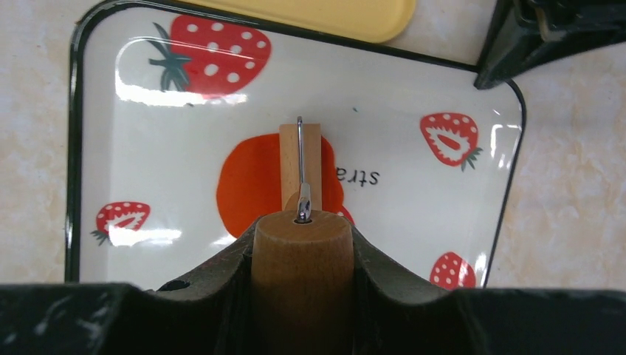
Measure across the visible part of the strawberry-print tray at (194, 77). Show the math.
True size ≈ 37.6 cm
Edges: (69, 141), (514, 163)
Size in the image = √((514 − 69)² + (163 − 141)²) = 446 px
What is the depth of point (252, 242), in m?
0.108
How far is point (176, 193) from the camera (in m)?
0.248
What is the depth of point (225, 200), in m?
0.256
